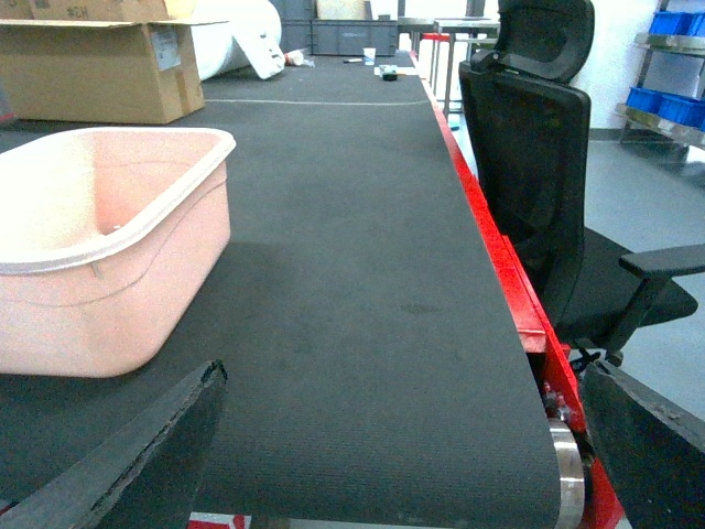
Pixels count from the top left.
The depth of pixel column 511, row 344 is 44 centimeters.
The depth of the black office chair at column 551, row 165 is 89 centimeters.
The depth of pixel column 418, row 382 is 39 centimeters.
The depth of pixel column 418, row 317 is 47 centimeters.
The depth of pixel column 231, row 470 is 33 centimeters.
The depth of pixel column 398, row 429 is 36 centimeters.
